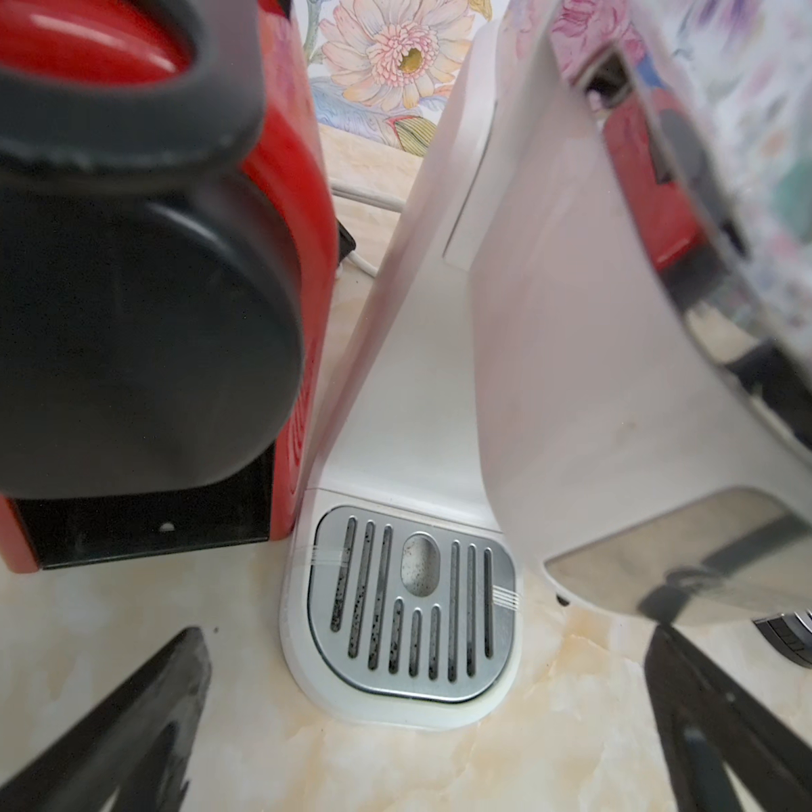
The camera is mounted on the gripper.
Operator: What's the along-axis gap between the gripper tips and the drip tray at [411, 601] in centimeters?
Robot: 8.3 centimeters ahead.
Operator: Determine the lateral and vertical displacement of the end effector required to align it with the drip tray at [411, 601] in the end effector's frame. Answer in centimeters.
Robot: To line the gripper up with the drip tray at [411, 601] in its own frame, it should move 0.8 centimeters left and 8.4 centimeters down.
